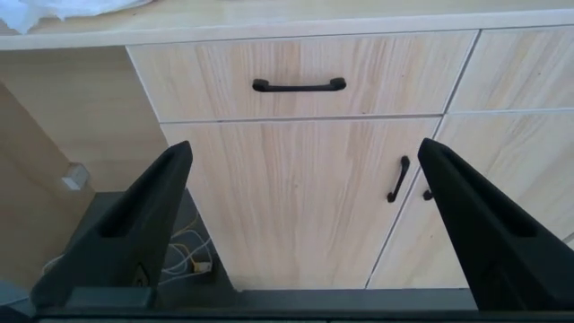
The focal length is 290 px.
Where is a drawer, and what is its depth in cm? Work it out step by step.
Pixel: (224, 81)
Edge pixels: (144, 85), (458, 72)
Span in pixels = √((458 - 144)² + (85 - 72)²) = 314 px
True span ≈ 45.9 cm
Depth = focal length · true span / span in pixels = 290 · 45.9 / 314 = 42.4 cm
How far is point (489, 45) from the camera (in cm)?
39.6
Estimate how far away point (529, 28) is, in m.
0.382
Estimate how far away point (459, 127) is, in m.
0.524
